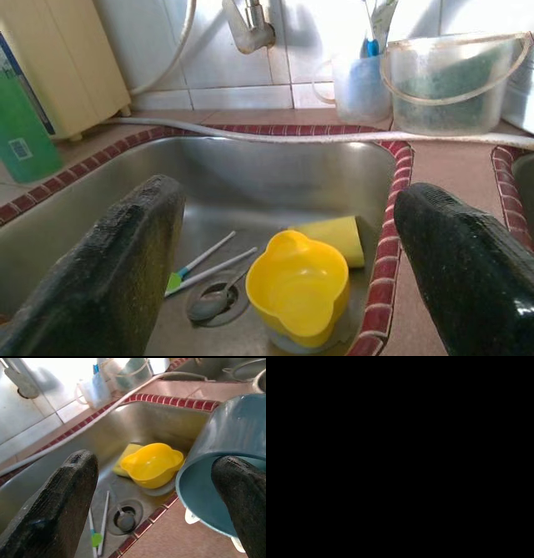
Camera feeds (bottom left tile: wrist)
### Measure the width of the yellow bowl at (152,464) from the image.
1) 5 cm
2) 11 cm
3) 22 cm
2)

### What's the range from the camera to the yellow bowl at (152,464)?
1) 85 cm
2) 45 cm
2)

